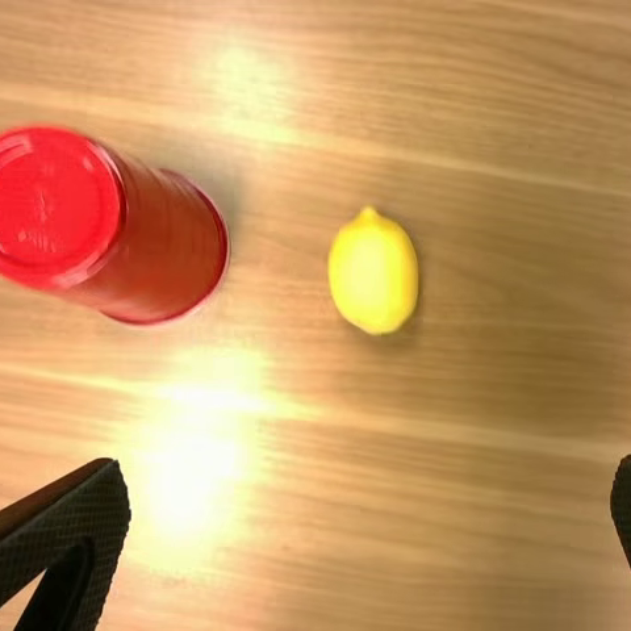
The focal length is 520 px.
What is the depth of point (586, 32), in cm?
32.2
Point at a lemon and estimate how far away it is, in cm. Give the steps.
Pixel: (373, 272)
Edges: (373, 208), (373, 334)
Apparent span = 334 - 208 = 126 px
Real span ≈ 6.8 cm
Depth = focal length * real span / apparent span = 520 * 6.8 / 126 = 28.1 cm
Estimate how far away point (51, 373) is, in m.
0.300
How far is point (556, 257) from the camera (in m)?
0.319
